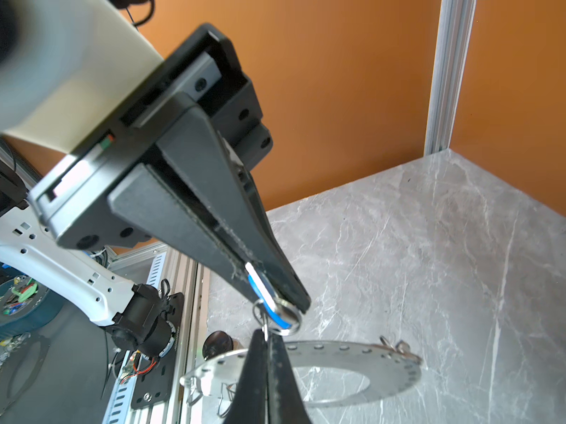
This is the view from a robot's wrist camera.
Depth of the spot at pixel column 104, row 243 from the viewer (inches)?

3.9 in.

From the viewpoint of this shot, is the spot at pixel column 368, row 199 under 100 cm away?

Yes.

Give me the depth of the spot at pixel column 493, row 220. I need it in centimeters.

49.9 cm.

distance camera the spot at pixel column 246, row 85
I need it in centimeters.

10.7 cm.

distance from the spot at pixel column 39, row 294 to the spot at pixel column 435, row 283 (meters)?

0.904 m.

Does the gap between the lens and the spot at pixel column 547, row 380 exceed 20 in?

No.

